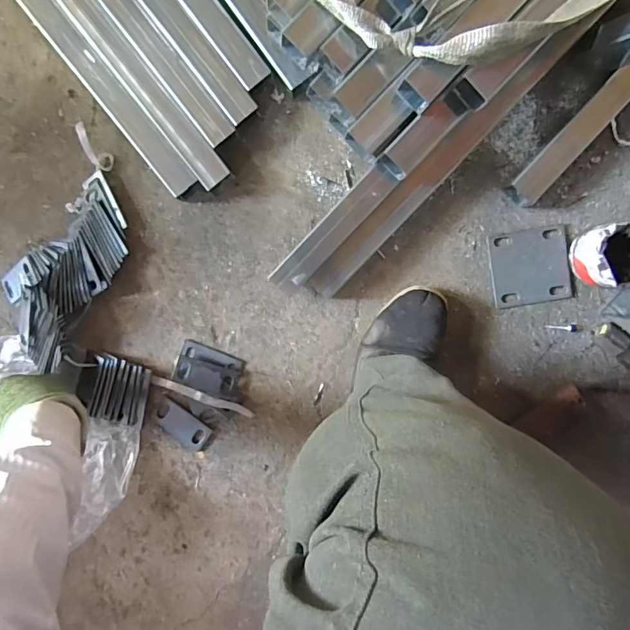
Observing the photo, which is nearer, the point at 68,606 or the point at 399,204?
the point at 399,204

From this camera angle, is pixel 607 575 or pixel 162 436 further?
pixel 162 436

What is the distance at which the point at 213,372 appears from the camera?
659 millimetres

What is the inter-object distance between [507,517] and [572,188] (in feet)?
2.019

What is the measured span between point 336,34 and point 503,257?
0.361 m

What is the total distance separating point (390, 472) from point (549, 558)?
6.5cm

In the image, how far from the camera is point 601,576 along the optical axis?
14.8 centimetres

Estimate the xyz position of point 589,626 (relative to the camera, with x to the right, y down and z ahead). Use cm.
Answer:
(8.4, 9.5, 14.1)

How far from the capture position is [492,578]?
148mm

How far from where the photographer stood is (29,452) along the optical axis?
0.424 m

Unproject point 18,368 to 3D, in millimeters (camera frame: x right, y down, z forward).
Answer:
(-429, 77, 667)

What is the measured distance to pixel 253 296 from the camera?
662 mm

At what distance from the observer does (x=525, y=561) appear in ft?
0.492

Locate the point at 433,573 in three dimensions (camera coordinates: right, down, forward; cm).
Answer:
(4.0, 8.6, 15.4)

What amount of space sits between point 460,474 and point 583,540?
43 millimetres

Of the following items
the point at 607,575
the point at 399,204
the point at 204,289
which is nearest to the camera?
the point at 607,575

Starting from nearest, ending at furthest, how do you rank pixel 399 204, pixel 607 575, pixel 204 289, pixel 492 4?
pixel 607 575
pixel 492 4
pixel 399 204
pixel 204 289

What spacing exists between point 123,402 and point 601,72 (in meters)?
0.798

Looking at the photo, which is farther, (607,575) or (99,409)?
(99,409)

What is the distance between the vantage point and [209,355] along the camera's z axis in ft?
2.177

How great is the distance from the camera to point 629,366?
63.6 centimetres

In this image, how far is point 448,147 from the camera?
1.942 feet

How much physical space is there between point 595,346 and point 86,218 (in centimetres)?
73.9
